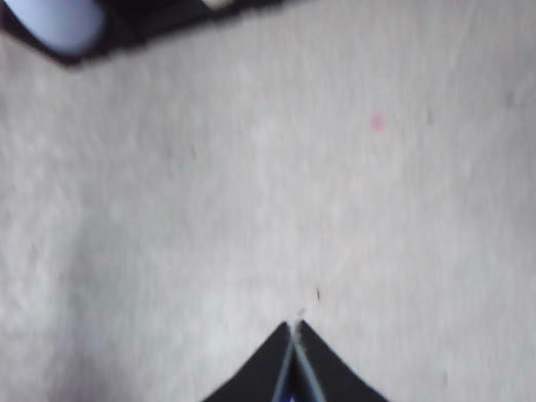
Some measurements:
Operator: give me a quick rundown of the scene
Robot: Blurry view of a mostly empty grey surface with scattered dark marks and one small pink spot. A black object with a pale bluish rounded part sits at the top left. Dark pointed gripper parts come in from the bottom edge.
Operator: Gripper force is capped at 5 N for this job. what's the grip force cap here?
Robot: The grip force is capped at 5 N.
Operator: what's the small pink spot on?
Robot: The grey, marked surface.
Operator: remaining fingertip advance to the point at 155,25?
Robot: 13.3 inches.
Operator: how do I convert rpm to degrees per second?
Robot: Multiply rpm by 6 to get degrees per second.
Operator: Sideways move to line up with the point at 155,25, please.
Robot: Left 4.8 inches.
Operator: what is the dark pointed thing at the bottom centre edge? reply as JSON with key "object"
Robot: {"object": "gripper"}
